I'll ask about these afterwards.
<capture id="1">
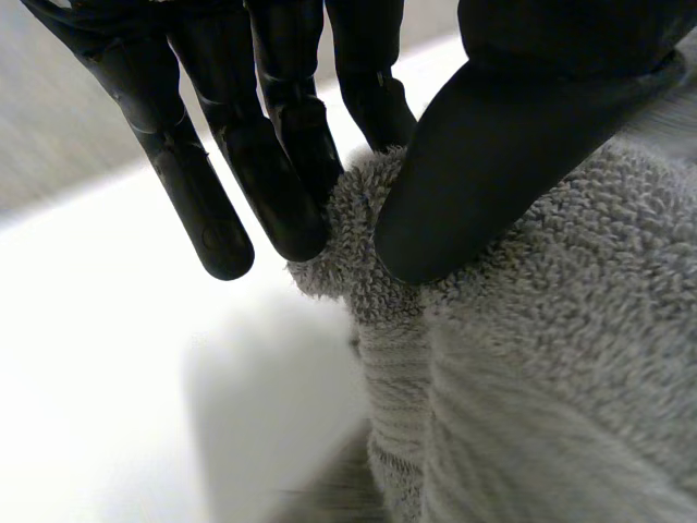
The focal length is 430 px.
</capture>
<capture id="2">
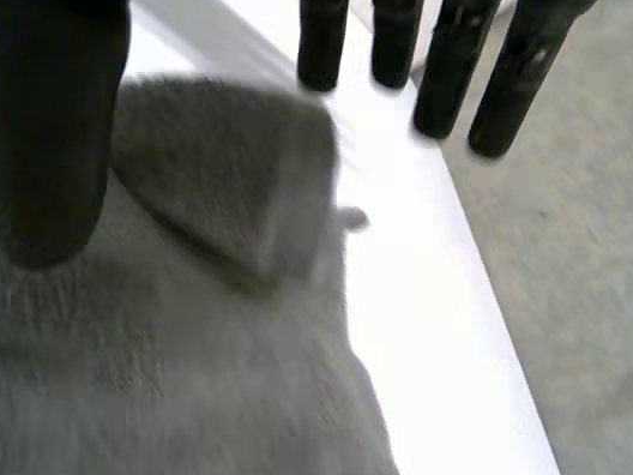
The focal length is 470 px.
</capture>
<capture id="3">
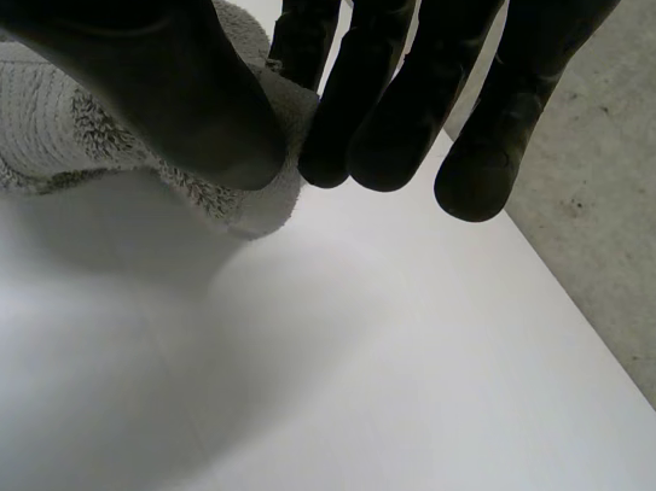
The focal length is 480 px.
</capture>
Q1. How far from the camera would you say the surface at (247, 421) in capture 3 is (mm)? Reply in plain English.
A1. Estimated at 228mm.

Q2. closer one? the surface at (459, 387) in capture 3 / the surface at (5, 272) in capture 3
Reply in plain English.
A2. the surface at (5, 272) in capture 3

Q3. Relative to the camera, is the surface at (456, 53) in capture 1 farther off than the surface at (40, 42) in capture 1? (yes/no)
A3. Yes

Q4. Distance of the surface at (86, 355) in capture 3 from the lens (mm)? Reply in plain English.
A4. It's roughly 199mm from the lens.

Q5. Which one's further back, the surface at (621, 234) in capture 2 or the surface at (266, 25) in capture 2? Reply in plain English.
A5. The surface at (621, 234) in capture 2, I'd say.

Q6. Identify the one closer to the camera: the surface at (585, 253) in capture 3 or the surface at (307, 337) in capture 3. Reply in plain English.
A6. Going with the surface at (307, 337) in capture 3.

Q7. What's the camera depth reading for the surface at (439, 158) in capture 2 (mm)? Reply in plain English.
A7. 744mm, roughly.

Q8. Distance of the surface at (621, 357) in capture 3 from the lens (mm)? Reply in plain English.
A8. Approximately 599mm.

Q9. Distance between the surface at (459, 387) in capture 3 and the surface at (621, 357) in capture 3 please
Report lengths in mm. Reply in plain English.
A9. The distance is about 369mm.

